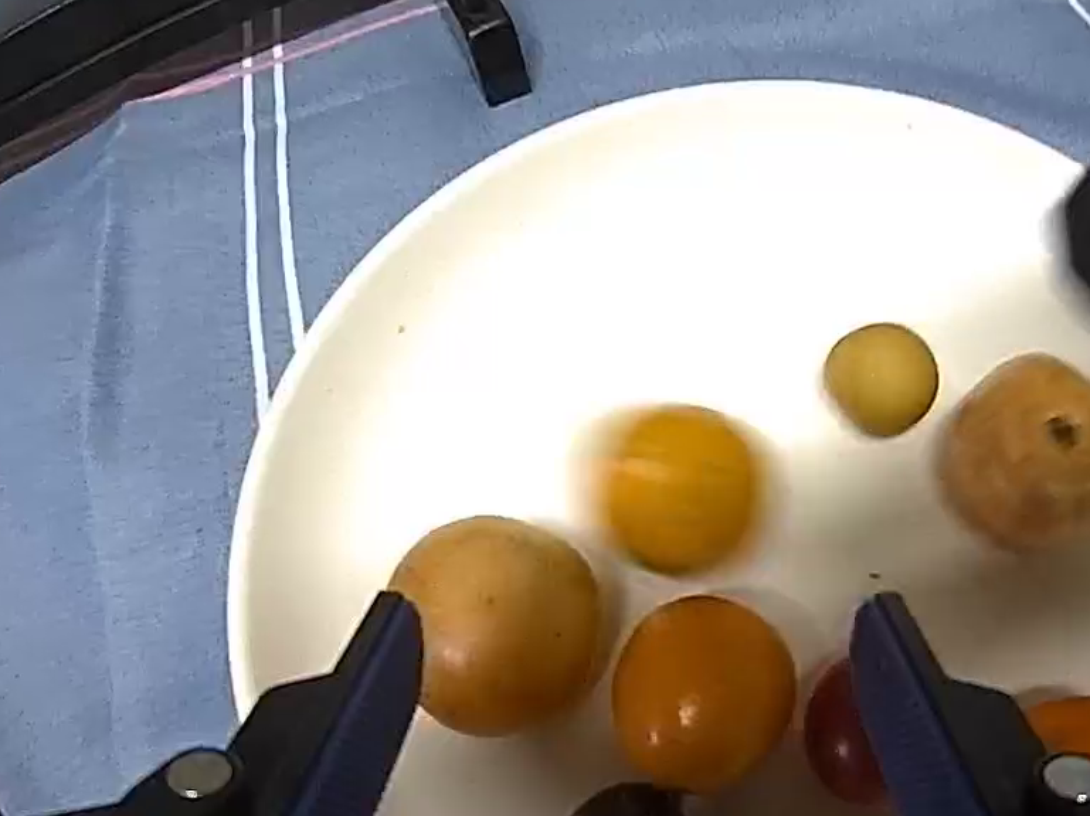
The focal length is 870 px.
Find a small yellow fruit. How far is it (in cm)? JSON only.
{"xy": [879, 377], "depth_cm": 19.2}
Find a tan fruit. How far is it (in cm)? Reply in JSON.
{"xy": [501, 625], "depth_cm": 15.9}
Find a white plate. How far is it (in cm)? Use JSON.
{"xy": [635, 221], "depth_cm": 23.0}
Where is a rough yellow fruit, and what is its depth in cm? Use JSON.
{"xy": [1039, 451], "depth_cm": 17.3}
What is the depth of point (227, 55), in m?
0.31
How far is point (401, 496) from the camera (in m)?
0.20
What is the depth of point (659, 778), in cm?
15.1
